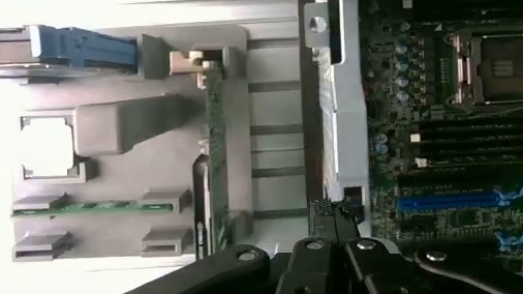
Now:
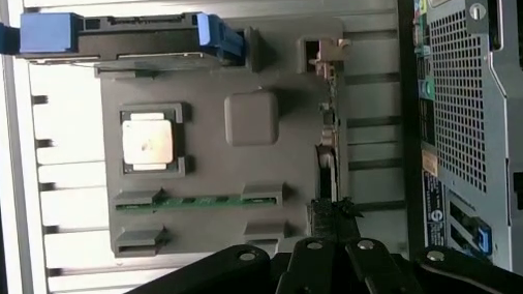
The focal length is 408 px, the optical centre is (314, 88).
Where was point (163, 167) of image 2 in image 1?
[64, 172]
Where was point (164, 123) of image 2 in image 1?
[65, 129]
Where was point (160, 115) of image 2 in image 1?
[61, 121]
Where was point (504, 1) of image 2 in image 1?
[345, 15]
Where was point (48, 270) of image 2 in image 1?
out of view
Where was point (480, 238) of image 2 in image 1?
hidden
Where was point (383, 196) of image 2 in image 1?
[288, 203]
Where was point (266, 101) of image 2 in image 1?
[112, 112]
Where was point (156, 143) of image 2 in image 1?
[56, 148]
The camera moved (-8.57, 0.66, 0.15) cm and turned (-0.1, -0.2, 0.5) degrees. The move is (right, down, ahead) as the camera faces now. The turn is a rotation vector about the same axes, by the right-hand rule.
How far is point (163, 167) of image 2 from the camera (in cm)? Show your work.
In image 1: (64, 172)
Lens distortion: small
With the camera's turn undone = (64, 172) rotated by (0.1, 0.2, -0.5) degrees = (67, 173)
Disparity in x = 67 − 163 = -96 px
Pixels from centre = 67 − 314 = -247 px
Depth = (focal length × move right − pixels from centre × move ahead) / disparity = (408 × (-8.57) − (-247) × 0.15) / (-96) = (-3496.56 − (-37.05)) / (-96) = -3459.51 / (-96) = 36.0 cm
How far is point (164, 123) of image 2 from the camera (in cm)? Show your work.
In image 1: (65, 129)
Lens distortion: small
With the camera's turn undone = (65, 129) rotated by (0.1, 0.2, -0.5) degrees = (67, 130)
Disparity in x = 67 − 164 = -97 px
Pixels from centre = 67 − 314 = -247 px
Depth = (focal length × move right − pixels from centre × move ahead) / disparity = (408 × (-8.57) − (-247) × 0.15) / (-97) = (-3496.56 − (-37.05)) / (-97) = -3459.51 / (-97) = 35.7 cm
